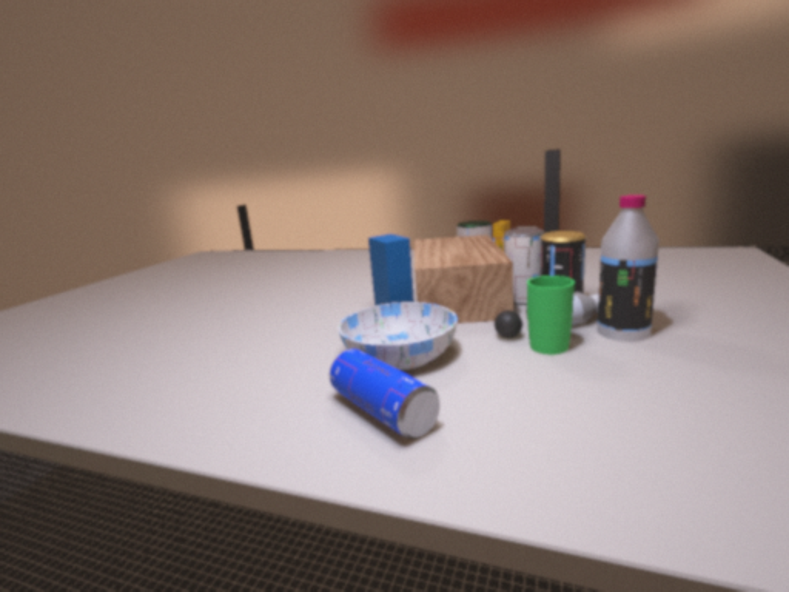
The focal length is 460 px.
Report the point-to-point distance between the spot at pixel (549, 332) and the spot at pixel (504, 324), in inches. 2.7 inches
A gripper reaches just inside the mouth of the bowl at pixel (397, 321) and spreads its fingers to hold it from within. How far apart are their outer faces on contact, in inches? 6.0 inches
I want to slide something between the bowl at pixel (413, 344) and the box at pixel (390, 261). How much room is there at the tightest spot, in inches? 0.4 inches
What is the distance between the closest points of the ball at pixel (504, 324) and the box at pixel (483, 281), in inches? 1.8 inches
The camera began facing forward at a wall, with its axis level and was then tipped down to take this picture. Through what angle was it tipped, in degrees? 17 degrees
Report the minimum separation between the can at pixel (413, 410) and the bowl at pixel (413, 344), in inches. 0.4 inches
